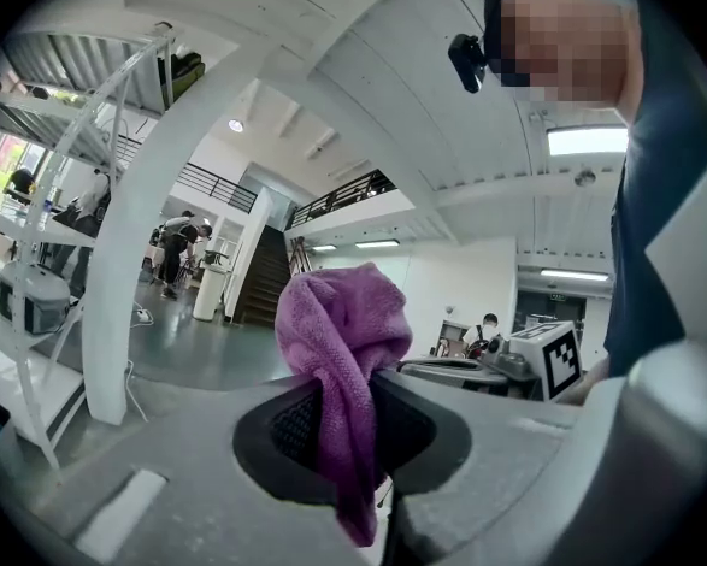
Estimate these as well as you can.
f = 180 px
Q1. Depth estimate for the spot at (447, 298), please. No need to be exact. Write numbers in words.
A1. ten feet

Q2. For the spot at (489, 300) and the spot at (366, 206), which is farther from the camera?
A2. the spot at (366, 206)

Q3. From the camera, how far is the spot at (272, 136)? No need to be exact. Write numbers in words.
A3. eighteen feet

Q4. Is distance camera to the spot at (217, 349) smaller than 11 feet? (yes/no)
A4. yes

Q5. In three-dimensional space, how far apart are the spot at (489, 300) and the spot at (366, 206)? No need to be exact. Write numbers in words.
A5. nine feet

